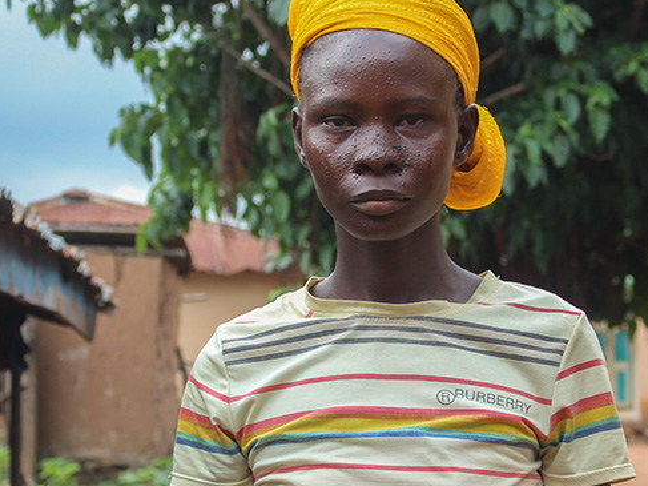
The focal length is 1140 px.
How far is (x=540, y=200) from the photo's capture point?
608cm

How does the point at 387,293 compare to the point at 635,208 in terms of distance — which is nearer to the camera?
the point at 387,293

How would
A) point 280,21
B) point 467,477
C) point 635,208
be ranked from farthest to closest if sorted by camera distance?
point 635,208 → point 280,21 → point 467,477

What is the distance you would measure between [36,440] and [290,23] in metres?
11.7

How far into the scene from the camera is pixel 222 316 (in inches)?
711

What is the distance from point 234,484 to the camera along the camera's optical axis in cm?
137

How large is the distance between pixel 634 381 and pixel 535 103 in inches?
643

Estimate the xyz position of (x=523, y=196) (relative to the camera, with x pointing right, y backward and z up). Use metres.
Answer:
(1.05, -5.94, 0.24)

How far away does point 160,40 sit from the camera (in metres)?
6.62

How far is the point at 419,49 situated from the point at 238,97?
4.93 m

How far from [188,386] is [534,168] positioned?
146 inches

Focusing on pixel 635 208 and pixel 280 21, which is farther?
pixel 635 208

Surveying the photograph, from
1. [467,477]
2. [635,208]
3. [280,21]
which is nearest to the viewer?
[467,477]

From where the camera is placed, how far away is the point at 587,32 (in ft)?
18.8

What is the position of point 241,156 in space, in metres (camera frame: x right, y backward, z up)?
(-0.44, -6.23, 0.46)

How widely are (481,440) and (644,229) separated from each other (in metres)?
5.42

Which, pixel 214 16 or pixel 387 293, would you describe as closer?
pixel 387 293

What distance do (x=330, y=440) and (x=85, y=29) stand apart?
230 inches

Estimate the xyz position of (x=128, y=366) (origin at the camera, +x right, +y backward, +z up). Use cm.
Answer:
(-214, -1284, -137)

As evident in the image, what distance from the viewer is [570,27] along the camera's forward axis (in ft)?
16.0

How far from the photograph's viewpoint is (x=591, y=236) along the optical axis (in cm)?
713

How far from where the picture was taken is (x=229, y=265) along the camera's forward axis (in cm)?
1727

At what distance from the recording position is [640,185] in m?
6.23
